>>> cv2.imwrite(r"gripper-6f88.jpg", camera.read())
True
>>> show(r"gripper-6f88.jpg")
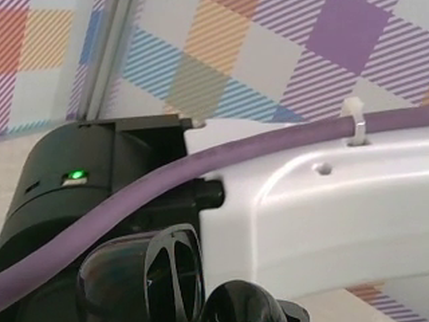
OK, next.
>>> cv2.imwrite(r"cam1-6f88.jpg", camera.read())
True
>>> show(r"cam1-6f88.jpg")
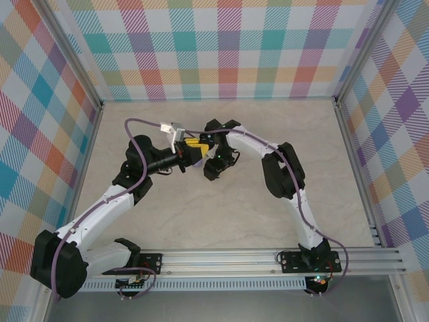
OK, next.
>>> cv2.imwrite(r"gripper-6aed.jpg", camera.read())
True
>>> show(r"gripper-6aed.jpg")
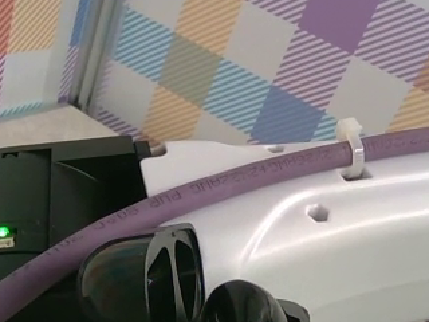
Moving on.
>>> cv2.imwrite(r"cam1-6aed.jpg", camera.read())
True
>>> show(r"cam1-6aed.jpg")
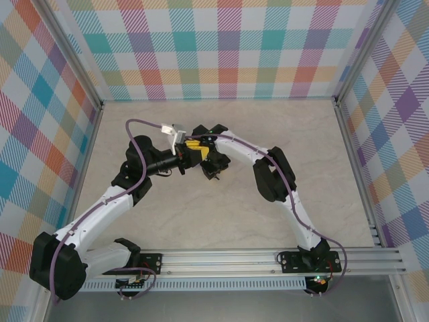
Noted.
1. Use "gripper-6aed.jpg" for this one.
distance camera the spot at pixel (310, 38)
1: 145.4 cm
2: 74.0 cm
2
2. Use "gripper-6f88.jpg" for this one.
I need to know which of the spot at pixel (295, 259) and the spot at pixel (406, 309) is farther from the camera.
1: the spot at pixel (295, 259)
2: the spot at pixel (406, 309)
2
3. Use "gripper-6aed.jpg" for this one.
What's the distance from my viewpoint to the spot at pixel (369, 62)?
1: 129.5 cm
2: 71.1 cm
2
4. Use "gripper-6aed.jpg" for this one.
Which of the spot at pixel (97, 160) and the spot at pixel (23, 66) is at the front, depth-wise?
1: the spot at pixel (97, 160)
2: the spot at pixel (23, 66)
1
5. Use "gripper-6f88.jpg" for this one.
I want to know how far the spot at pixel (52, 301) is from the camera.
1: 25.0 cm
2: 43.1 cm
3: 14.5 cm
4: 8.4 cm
3
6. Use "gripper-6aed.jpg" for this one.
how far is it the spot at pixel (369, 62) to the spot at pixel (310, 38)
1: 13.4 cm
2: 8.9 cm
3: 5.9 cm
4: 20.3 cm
2
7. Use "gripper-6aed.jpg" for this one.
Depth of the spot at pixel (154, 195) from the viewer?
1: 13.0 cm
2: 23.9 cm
1
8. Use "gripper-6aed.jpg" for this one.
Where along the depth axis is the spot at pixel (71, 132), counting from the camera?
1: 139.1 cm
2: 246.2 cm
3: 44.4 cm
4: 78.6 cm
4
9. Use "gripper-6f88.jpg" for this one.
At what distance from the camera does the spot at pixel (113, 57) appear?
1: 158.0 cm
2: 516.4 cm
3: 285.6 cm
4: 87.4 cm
4
